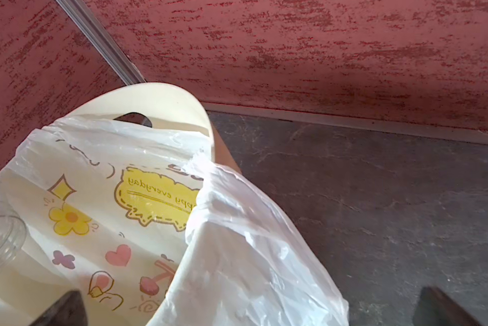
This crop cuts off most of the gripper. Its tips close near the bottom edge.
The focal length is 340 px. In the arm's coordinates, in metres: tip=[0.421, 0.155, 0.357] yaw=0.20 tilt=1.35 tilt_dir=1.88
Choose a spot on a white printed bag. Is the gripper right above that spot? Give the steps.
White printed bag: at (241, 294)
Spot straight below the gripper: below the image
Gap right in the image ~ -0.041 m
Gap up in the image ~ 0.043 m
Image right, in the arm's axes = (cos(yaw), sin(yaw)) = (cos(0.20), sin(0.20)) = (0.980, 0.199)
Image up, in the arm's axes = (-sin(yaw), cos(yaw)) = (-0.199, 0.980)
Move = gap right * image right + gap up * image up = -0.041 * (0.980, 0.199) + 0.043 * (-0.199, 0.980) = (-0.049, 0.034) m
New position = tip + move = (0.421, 0.155) + (-0.049, 0.034) = (0.372, 0.189) m
Distance to move = sqrt((-0.049)**2 + 0.034**2) = 0.060 m
Lined up (within 0.02 m)? 0.060 >= 0.02, so no
